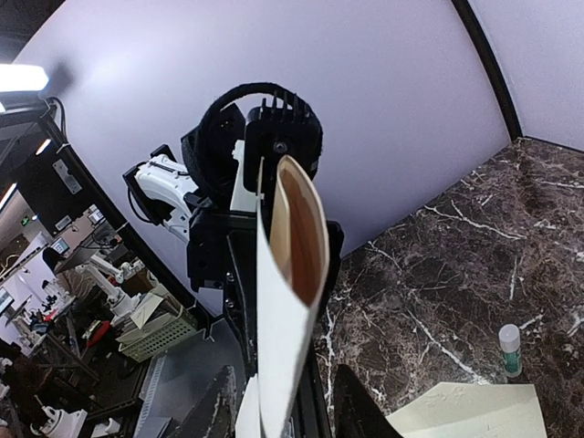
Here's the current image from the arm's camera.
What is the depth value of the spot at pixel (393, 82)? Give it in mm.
Roughly 640 millimeters.
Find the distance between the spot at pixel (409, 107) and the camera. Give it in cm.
Roughly 66.2 centimeters.
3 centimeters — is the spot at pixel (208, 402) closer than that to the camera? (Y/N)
N.
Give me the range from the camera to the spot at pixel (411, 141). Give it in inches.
Roughly 27.2 inches.
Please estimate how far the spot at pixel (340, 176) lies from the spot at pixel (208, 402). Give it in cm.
Roughly 67.5 centimeters.
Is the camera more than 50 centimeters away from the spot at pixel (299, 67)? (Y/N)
Y.
